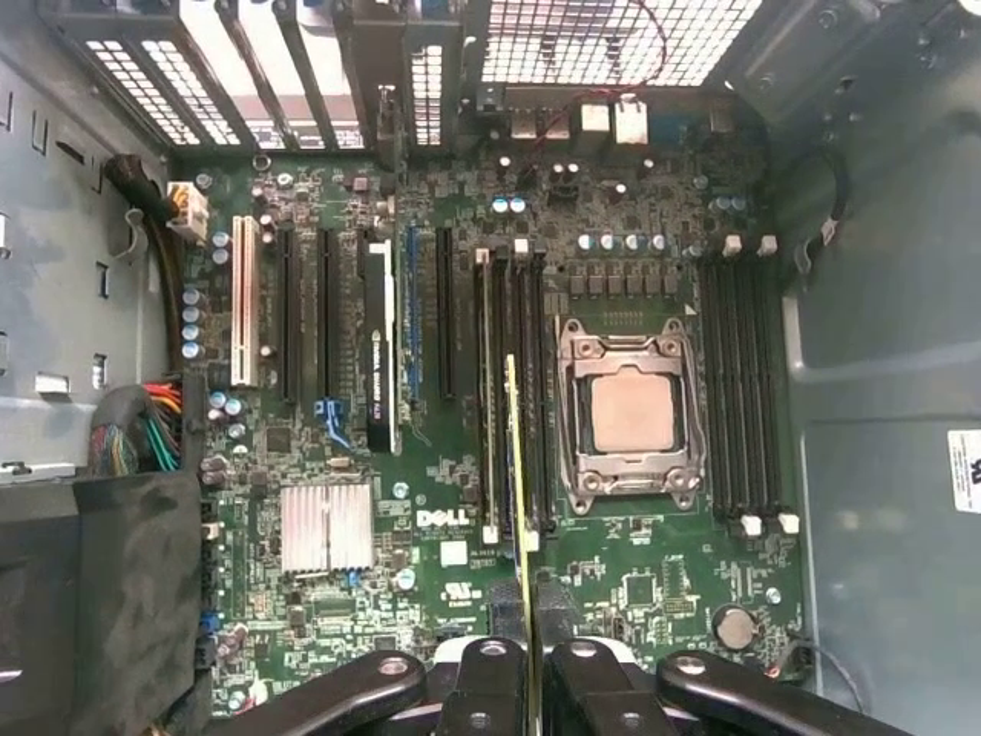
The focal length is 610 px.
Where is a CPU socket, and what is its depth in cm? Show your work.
Pixel: (632, 437)
Opposite edges: (631, 336), (631, 494)
Span in pixels = 494 - 336 = 158 px
Real span ≈ 8.3 cm
Distance = focal length × real span / span in pixels = 610 × 8.3 / 158 = 32.0 cm
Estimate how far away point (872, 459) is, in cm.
27.2
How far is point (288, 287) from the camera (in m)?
0.310
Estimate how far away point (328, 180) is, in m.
0.325
